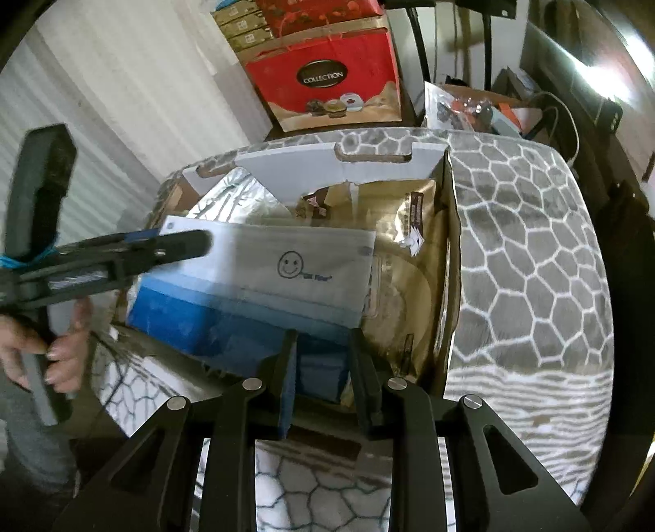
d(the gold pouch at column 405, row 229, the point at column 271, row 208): 11 centimetres
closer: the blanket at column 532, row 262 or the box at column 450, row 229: the box
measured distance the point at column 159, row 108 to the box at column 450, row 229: 52 centimetres
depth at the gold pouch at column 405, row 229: 12 centimetres
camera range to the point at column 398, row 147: 23 centimetres
